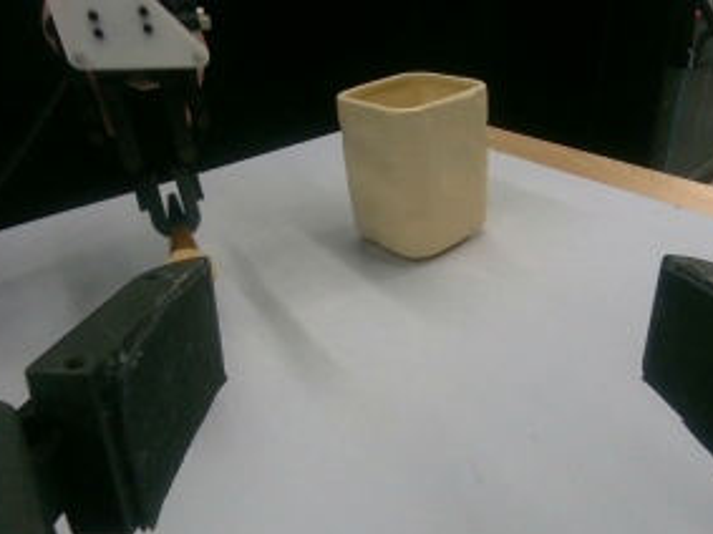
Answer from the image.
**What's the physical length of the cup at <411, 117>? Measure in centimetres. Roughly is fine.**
Approx. 14 centimetres

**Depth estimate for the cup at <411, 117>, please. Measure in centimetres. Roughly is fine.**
Approx. 33 centimetres

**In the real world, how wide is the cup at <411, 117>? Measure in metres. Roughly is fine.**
Approx. 0.10 metres

